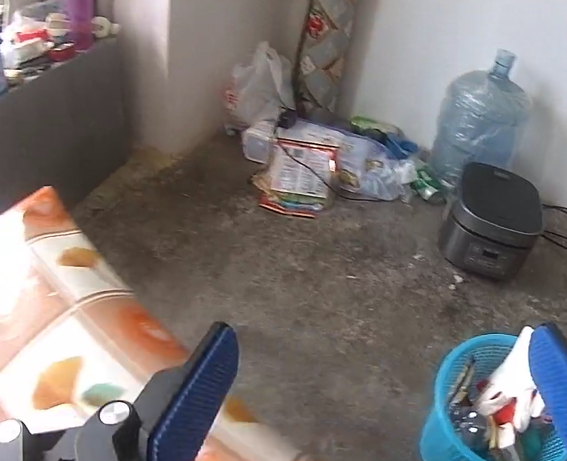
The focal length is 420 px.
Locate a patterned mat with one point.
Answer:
(39, 376)

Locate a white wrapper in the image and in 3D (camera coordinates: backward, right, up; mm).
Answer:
(504, 386), at (-556, 335, -251)

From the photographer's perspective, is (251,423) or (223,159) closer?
(251,423)

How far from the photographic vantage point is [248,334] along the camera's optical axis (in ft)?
2.85

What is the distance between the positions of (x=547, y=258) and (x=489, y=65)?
0.66 m

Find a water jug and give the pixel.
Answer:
(481, 121)

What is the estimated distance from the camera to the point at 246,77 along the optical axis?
1290 millimetres

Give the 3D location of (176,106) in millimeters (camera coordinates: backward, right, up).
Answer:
(-1226, -343, 373)

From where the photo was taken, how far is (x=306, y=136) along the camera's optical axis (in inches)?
50.01

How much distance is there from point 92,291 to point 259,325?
59.5 cm

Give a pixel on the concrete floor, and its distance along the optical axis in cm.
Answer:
(311,267), 101.8 cm

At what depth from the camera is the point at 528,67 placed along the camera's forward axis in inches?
43.46

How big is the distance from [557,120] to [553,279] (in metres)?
0.55

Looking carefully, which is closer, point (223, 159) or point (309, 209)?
point (309, 209)

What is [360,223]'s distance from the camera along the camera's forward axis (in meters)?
1.15

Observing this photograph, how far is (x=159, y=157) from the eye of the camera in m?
1.33

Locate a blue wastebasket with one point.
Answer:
(450,451)

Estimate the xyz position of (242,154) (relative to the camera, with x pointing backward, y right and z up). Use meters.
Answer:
(-1.368, -0.142, 0.248)

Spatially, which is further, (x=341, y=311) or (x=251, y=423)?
(x=341, y=311)

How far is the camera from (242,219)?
1136 mm

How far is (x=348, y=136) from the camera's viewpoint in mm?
1293

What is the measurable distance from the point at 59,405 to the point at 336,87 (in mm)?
1400

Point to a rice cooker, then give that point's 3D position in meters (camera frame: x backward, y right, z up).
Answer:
[491, 223], at (-0.873, 0.472, 0.015)
